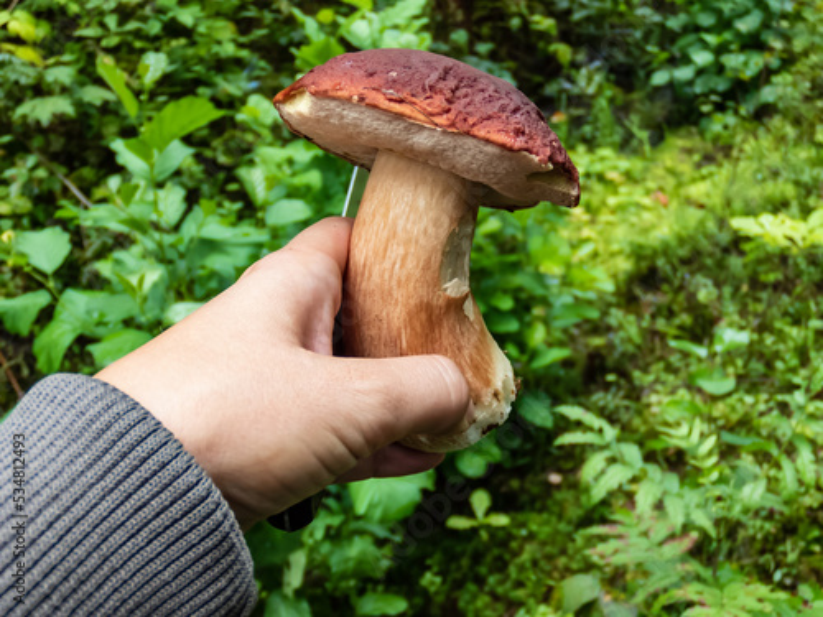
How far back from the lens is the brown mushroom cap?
28.3 centimetres
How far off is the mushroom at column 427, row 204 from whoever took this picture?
33.5 centimetres
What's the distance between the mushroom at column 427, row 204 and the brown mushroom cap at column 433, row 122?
5.7 centimetres
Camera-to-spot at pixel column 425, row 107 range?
28.4 centimetres
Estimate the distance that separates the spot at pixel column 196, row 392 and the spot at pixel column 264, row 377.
2.4 centimetres
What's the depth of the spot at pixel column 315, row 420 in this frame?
29.2 centimetres
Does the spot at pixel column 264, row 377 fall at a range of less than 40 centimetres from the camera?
yes
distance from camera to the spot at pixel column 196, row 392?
27.7 centimetres
